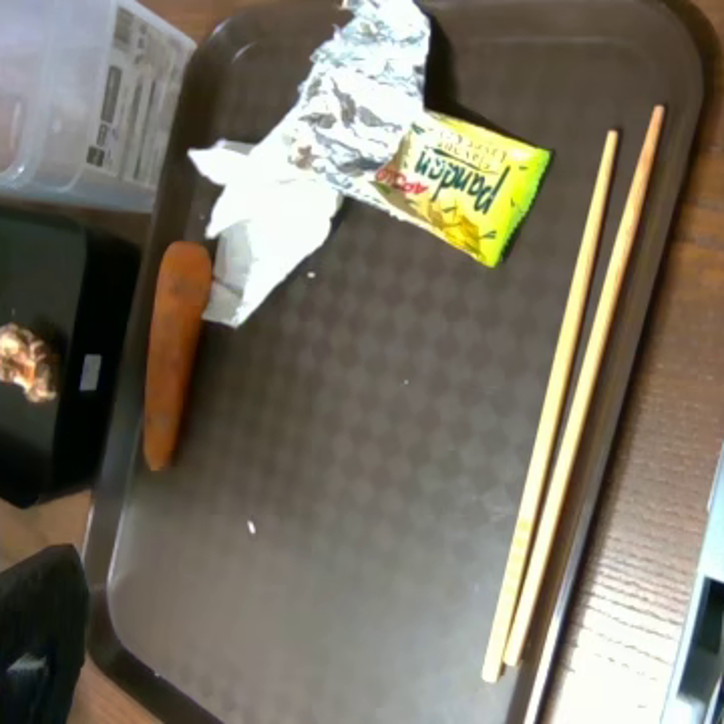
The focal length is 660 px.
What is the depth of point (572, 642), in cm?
27.3
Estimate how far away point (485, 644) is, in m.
0.286
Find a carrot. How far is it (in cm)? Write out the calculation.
Position in the image: (184, 284)
Edge pixels: (147, 462), (191, 243)
Span in the image = √((191 − 147)² + (462 − 243)²) = 223 px
Physical span ≈ 13.1 cm
Distance from the camera = focal length × physical span ÷ span in the image = 660 × 13.1 ÷ 223 = 38.8 cm
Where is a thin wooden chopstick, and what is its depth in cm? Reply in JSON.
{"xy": [630, 222], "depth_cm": 26.4}
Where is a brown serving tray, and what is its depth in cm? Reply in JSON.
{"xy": [294, 560], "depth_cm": 34.2}
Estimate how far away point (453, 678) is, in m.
0.293
